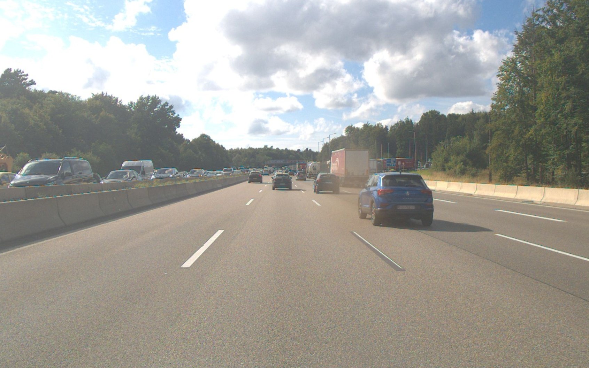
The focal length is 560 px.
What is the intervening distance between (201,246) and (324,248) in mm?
2539

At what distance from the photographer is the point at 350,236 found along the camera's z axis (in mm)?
13865

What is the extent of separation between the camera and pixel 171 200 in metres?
29.8

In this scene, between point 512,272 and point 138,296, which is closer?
point 138,296

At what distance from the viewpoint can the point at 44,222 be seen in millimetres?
14019

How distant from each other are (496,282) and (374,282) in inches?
68.1

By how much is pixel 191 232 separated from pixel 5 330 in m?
9.07

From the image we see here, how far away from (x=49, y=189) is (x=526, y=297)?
15.1m

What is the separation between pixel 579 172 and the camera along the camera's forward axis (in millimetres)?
77118

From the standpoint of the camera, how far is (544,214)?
70.6 feet

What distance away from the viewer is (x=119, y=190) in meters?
23.8

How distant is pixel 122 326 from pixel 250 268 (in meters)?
3.62

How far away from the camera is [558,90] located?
7244 cm

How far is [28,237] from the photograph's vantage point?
1283cm

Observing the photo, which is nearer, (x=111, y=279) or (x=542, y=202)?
(x=111, y=279)

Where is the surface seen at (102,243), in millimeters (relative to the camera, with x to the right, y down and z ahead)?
(-4095, 1210, 11991)

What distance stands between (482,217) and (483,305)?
45.9ft

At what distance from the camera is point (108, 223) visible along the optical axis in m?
16.6

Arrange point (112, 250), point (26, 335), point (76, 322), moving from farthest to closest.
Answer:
1. point (112, 250)
2. point (76, 322)
3. point (26, 335)

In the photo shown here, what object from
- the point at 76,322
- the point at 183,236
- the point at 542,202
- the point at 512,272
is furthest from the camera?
the point at 542,202

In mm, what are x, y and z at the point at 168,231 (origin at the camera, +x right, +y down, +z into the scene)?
(-3251, 1170, 14514)

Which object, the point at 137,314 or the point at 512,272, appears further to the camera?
the point at 512,272

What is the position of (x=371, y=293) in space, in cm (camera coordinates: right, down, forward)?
(99, 135, 734)
